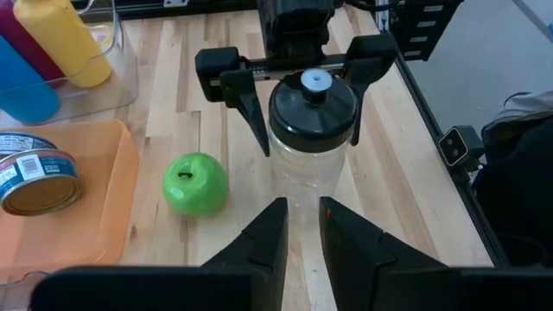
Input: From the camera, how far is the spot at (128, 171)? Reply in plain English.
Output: The camera is separated from the spot at (128, 171) by 37.7 centimeters.
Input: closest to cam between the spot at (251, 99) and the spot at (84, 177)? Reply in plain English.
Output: Checking the spot at (251, 99) against the spot at (84, 177), the one with less depth is the spot at (251, 99).
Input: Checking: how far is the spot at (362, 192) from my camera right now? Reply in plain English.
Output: Along the camera's viewing axis, the spot at (362, 192) is 39.0 centimeters out.
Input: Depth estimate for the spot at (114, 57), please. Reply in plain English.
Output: The spot at (114, 57) lies at roughly 45.2 centimeters from the camera.
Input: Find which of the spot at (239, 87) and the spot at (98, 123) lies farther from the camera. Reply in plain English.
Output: Between the spot at (239, 87) and the spot at (98, 123), the more distant from the lens is the spot at (98, 123).
